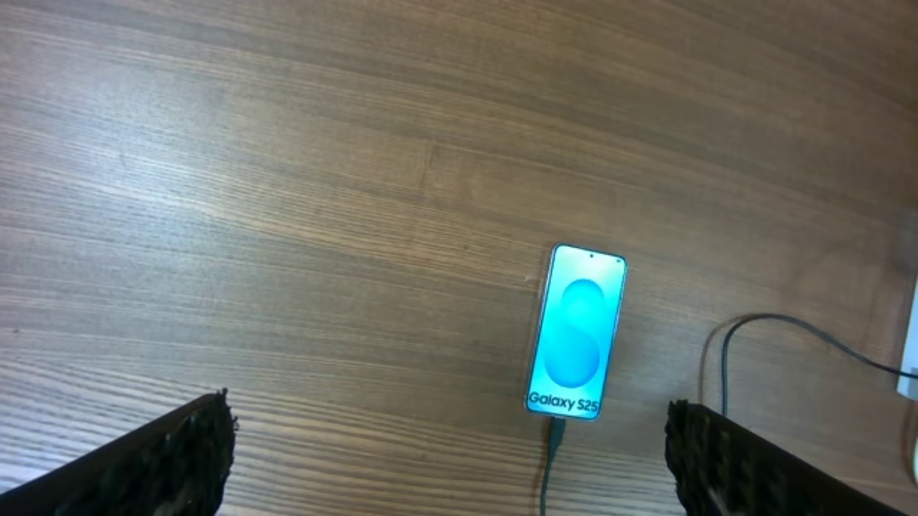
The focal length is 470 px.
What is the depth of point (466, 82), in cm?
39.1
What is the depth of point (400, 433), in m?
0.378
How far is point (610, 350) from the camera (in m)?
0.408
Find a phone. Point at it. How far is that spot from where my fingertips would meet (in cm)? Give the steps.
Where the fingertips would meet: at (455, 423), depth ≈ 9.5 cm
Phone: at (584, 281), depth ≈ 40.2 cm
Ahead = object depth - fingertip depth = 40.2 - 9.5 = 30.7 cm
Right of the fingertips ≈ 10.9 cm
Down from the fingertips ≈ -1.5 cm
Distance = sqrt(ahead^2 + right^2 + down^2) = sqrt(30.7^2 + 10.9^2 + (-1.5)^2) = 32.6 cm
